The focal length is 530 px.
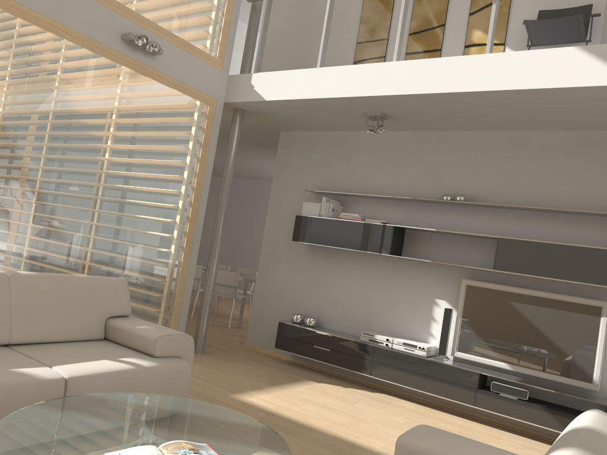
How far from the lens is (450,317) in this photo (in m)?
4.95

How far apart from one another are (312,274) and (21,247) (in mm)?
3046

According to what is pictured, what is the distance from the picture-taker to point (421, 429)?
222 cm

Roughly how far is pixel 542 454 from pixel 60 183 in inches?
171

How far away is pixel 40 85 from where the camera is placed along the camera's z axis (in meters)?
4.01

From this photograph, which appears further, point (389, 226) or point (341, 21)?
point (341, 21)

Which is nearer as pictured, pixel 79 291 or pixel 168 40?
pixel 79 291

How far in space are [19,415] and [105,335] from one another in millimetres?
1426

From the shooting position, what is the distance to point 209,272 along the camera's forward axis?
5679mm

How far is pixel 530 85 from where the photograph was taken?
153 inches

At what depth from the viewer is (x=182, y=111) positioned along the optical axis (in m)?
5.17

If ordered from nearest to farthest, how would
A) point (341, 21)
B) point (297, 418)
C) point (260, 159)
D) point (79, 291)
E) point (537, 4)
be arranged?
1. point (79, 291)
2. point (297, 418)
3. point (537, 4)
4. point (341, 21)
5. point (260, 159)

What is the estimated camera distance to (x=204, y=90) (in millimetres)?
5377

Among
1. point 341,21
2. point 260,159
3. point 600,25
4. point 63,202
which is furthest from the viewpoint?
point 260,159

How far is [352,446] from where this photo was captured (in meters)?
3.55

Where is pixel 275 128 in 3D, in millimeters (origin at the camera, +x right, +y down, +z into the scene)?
(-339, -1214, 6464)

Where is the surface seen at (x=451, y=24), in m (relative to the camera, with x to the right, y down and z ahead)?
(1.54, -2.12, 5.48)

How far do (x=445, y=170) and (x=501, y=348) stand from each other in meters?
1.80

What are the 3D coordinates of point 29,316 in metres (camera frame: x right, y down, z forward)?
(-1.66, 0.54, 3.19)

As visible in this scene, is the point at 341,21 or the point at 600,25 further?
the point at 341,21

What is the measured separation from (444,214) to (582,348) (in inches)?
67.2

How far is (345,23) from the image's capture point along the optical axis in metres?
6.23

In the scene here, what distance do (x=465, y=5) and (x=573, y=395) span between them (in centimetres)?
387
